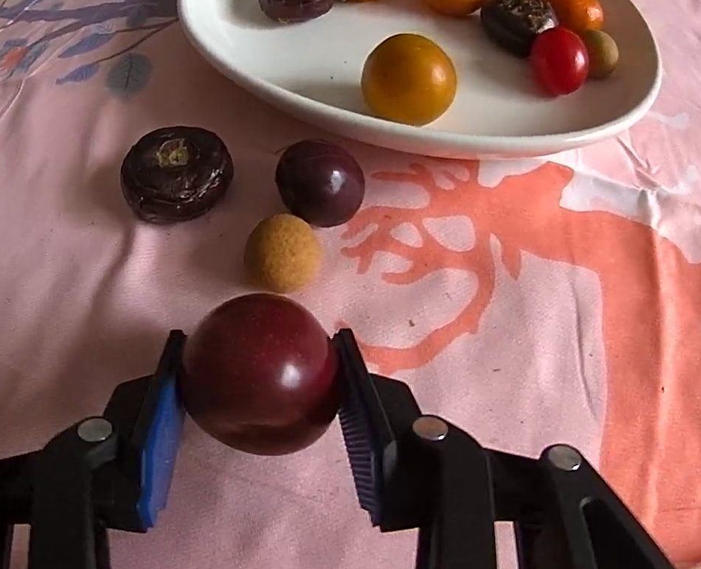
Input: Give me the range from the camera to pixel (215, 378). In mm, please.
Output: 95
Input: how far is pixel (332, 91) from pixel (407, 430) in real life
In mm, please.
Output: 148
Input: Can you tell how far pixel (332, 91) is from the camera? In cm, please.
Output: 18.3
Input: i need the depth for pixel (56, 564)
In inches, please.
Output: 1.7
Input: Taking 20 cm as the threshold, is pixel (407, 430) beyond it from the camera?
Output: No.
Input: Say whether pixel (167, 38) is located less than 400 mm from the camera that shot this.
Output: Yes.
